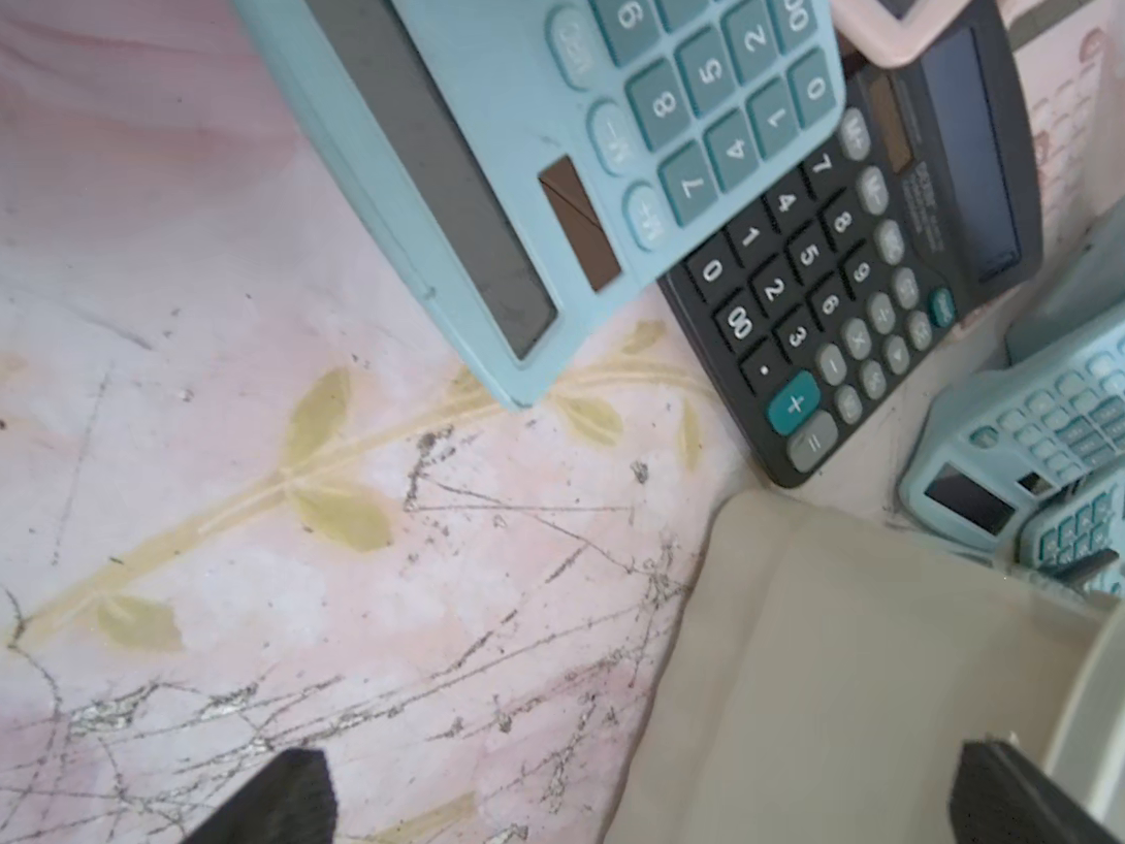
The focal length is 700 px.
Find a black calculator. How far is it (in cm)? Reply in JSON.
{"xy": [894, 234], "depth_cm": 25.6}
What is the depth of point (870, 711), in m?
0.188
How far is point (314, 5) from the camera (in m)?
0.130
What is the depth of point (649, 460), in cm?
24.5
